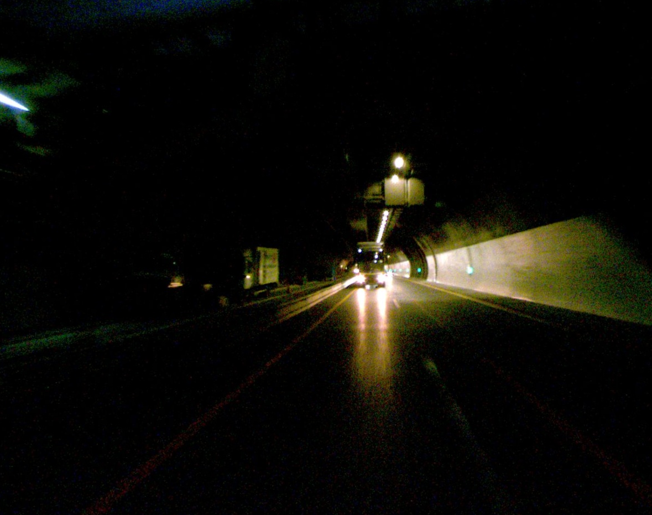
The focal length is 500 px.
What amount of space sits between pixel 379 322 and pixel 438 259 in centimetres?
3863

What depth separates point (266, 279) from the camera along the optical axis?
31038mm

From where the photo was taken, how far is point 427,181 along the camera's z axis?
2875 centimetres

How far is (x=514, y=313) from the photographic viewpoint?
16317mm

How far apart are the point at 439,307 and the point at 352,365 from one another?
12.3 m

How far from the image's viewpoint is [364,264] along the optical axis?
4447 cm

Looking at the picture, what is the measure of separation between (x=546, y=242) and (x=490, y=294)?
27.3 ft

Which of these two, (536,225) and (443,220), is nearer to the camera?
(536,225)

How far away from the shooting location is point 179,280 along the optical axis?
62.3 feet

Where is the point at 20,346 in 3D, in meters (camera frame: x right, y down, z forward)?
(-7.40, 2.19, 13.07)

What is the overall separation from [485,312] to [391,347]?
7947mm

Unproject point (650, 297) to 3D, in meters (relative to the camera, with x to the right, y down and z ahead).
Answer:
(7.60, 0.93, 11.09)

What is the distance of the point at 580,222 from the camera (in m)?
14.8

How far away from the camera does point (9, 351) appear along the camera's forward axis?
1247cm

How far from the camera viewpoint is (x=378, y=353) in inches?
392

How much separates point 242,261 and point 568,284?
16.8 m

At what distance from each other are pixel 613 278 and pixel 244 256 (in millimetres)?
19202

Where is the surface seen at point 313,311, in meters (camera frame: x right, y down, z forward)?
(-0.48, 2.17, 20.39)

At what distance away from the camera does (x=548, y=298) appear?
18.0 meters
